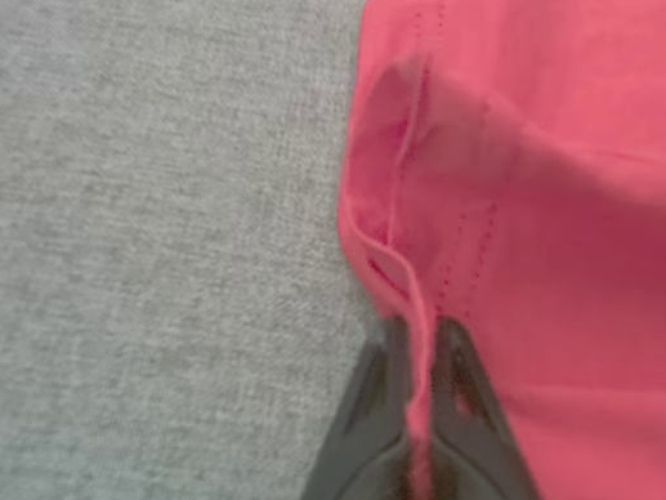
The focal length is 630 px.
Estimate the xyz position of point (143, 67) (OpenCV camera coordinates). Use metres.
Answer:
(-0.036, -0.035, 0.128)

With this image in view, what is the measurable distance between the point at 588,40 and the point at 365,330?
0.090 metres

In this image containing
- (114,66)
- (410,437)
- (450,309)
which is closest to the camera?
(410,437)

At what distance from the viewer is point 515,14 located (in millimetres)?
136

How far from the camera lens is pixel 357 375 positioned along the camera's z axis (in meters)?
0.089

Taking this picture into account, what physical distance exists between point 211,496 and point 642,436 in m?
0.065

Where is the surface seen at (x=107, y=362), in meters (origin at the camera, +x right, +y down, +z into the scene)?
(-0.032, 0.017, 0.096)

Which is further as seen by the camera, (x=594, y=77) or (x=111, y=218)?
(x=594, y=77)

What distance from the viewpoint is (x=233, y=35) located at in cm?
13.6

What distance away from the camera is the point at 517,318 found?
10.4 centimetres

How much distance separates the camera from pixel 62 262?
0.104 metres

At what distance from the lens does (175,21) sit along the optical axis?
13.7cm

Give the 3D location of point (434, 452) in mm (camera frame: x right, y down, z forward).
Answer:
(13, 25, 76)

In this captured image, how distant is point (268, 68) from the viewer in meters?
0.131

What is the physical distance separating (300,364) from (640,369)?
5.7 cm

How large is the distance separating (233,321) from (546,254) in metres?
0.052

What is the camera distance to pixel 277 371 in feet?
0.316

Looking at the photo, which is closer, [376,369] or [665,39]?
[376,369]

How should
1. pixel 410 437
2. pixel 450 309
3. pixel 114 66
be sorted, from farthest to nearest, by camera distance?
1. pixel 114 66
2. pixel 450 309
3. pixel 410 437

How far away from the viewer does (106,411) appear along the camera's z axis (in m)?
0.092

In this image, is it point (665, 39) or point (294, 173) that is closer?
point (294, 173)

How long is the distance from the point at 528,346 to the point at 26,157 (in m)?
0.091

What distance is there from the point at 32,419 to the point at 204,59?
74 millimetres
